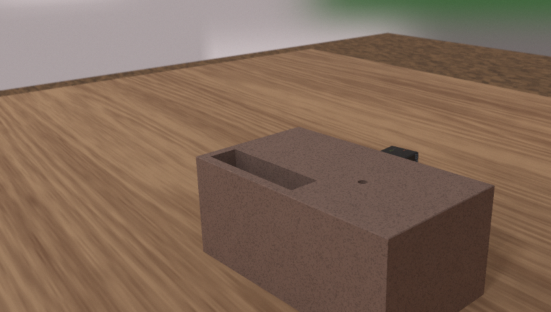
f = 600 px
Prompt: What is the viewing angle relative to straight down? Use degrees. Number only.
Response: 70

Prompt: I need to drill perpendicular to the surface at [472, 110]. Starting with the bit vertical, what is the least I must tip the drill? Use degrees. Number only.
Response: 0

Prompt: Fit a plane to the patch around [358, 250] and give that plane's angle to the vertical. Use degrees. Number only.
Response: 0

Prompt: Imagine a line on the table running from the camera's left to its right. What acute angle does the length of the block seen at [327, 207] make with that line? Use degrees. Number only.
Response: 49

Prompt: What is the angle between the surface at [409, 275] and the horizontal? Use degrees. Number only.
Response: 90

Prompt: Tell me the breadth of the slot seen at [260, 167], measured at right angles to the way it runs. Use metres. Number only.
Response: 0.021

